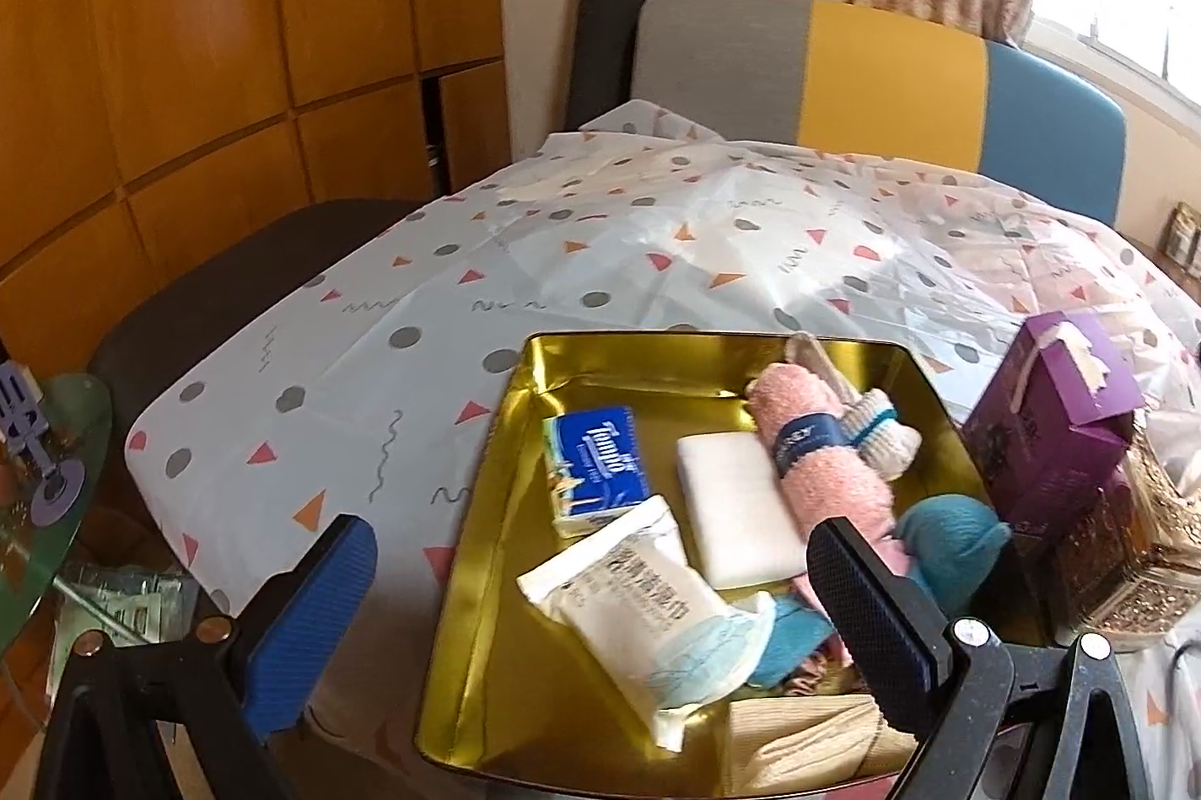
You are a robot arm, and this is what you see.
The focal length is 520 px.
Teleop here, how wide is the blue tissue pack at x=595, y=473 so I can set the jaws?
2.0 inches

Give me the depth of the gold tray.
8.9 inches

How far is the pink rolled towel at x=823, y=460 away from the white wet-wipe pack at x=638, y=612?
4.9 inches

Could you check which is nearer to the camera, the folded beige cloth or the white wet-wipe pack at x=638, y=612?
The folded beige cloth

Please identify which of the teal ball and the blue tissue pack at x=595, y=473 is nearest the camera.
The teal ball

